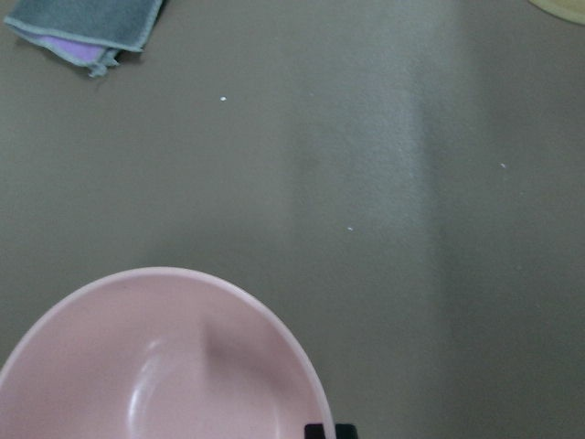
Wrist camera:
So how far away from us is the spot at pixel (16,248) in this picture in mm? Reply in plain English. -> It's 290 millimetres away.
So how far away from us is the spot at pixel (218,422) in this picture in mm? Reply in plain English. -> It's 210 millimetres away.
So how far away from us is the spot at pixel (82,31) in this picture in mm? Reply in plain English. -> It's 333 millimetres away.
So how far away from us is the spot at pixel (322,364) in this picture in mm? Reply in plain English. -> It's 223 millimetres away.
